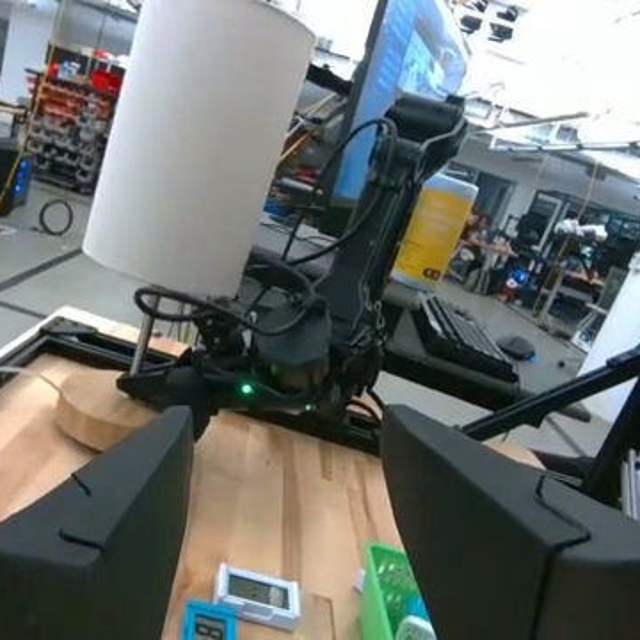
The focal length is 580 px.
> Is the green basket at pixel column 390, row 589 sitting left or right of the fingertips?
right
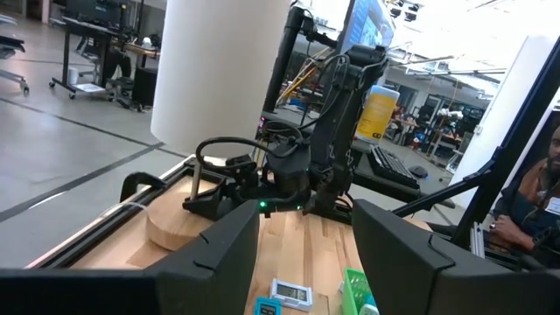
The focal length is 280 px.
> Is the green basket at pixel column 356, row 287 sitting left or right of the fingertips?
right
